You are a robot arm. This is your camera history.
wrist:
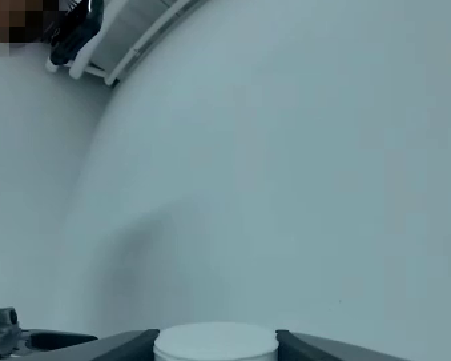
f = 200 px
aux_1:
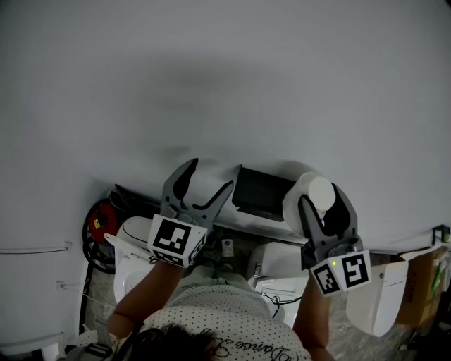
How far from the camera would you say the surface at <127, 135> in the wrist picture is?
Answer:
about 0.591 metres
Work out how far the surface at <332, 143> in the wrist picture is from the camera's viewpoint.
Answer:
about 0.176 metres
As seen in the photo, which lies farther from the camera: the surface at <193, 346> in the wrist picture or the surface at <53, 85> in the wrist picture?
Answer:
the surface at <53, 85> in the wrist picture
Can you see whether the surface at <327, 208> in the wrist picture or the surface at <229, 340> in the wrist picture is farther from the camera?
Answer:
the surface at <327, 208> in the wrist picture
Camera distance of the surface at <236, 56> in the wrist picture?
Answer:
about 0.366 metres
